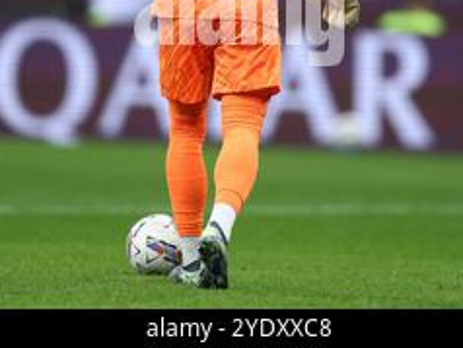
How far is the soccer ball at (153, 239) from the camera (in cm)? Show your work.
Endpoints: (153, 213), (153, 274)
Actual size ~ 27.7 cm
Size in pixels = 274 - 213 = 61 px
Focal length ~ 2070 px
Depth = focal length * actual size / size in pixels = 2070 * 27.7 / 61 = 940.0 cm
